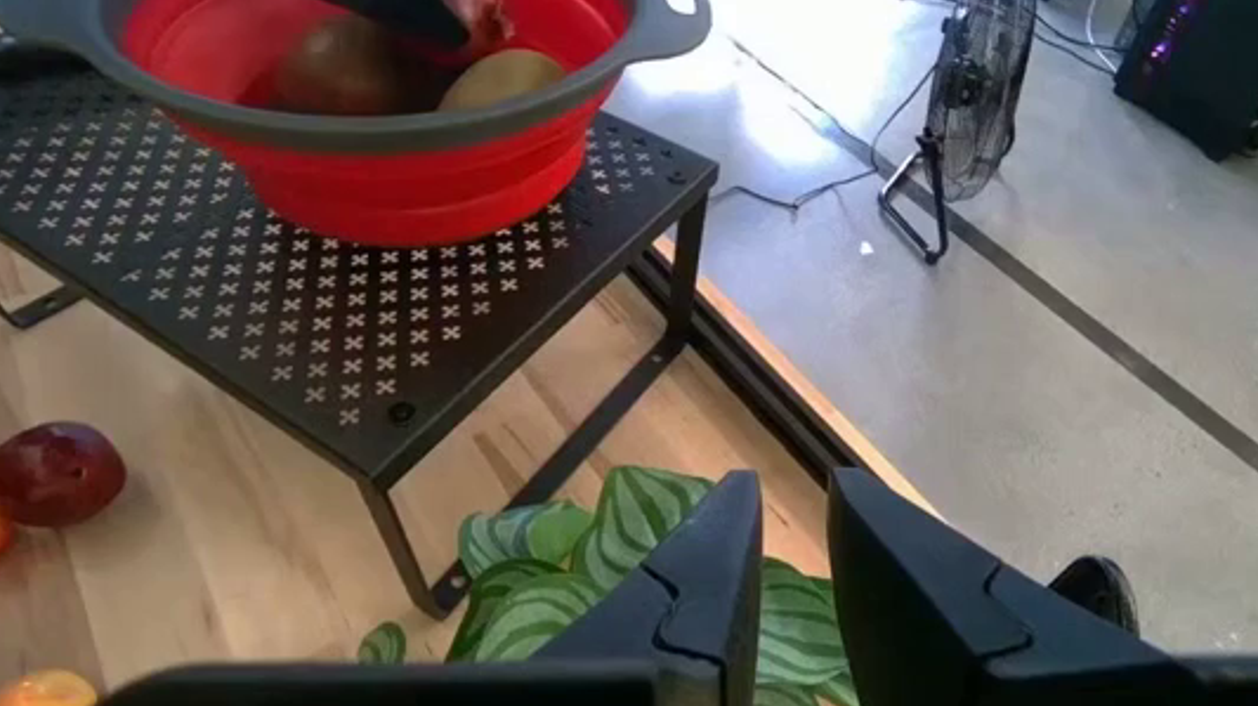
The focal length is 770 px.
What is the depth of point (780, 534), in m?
0.40
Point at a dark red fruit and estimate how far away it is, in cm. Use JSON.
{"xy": [60, 466], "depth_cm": 33.5}
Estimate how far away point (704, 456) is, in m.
0.43
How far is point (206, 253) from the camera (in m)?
0.30
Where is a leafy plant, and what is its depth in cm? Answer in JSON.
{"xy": [553, 553], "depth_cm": 26.7}
